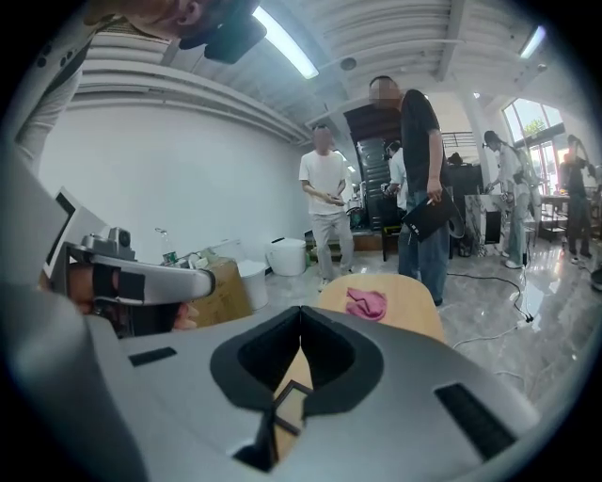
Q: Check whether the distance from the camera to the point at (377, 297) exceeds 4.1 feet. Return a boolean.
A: false
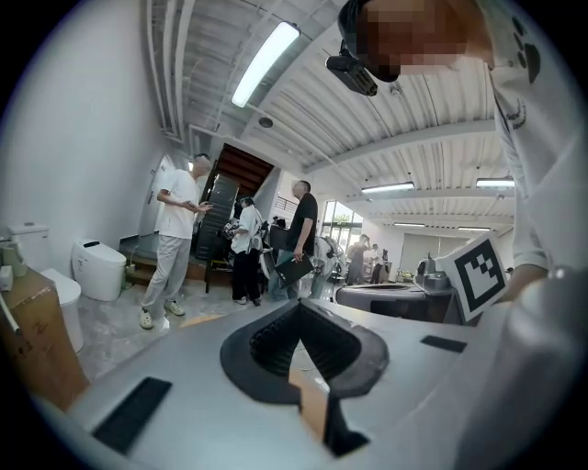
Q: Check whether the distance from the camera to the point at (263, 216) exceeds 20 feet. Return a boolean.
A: false
